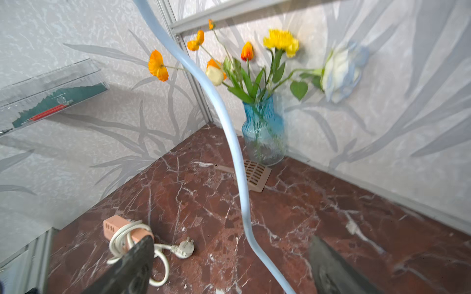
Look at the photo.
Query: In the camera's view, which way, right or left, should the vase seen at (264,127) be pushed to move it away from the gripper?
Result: right
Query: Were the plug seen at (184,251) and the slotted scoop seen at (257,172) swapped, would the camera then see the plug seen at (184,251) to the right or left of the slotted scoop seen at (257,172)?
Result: right
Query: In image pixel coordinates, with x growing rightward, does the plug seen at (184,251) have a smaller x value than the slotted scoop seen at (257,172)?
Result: yes
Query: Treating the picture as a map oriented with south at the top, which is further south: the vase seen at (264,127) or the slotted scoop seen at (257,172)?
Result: the vase
